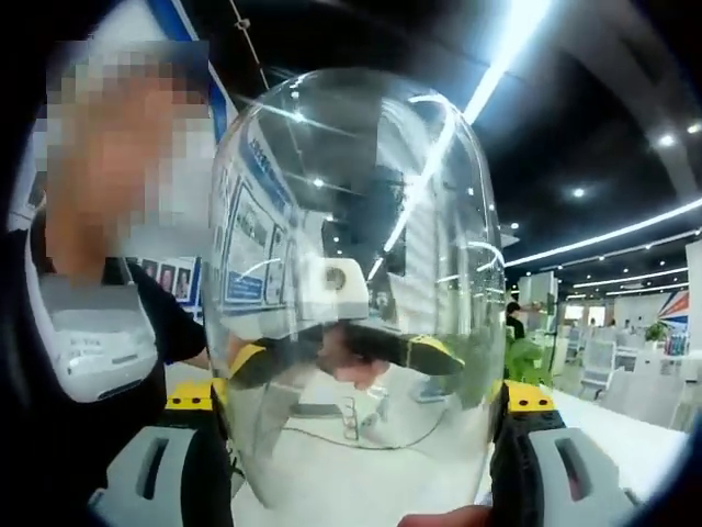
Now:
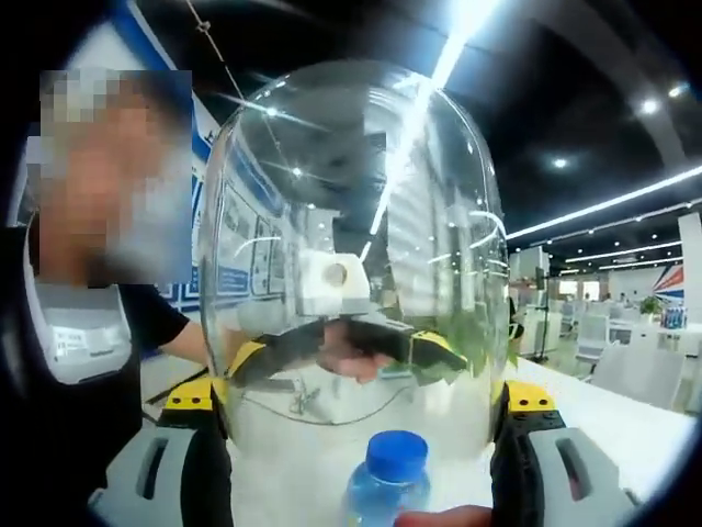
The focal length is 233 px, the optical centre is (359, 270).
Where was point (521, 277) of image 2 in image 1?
[531, 301]
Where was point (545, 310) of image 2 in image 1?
[554, 335]
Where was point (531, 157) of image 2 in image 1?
[551, 185]
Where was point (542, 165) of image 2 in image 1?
[561, 193]
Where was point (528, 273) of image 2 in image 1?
[538, 298]
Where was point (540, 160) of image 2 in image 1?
[559, 189]
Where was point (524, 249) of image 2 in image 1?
[535, 274]
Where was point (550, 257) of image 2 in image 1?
[559, 282]
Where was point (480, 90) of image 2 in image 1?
[509, 118]
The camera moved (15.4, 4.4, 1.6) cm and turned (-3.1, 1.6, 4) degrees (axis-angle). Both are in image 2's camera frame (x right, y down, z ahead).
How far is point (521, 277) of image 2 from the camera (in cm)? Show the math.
In image 1: (531, 301)
Lens distortion: too large to triangulate
Depth by eye ~ 381.4 cm
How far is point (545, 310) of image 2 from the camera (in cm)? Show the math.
In image 1: (554, 335)
Lens distortion: too large to triangulate
Depth by eye ~ 286.2 cm
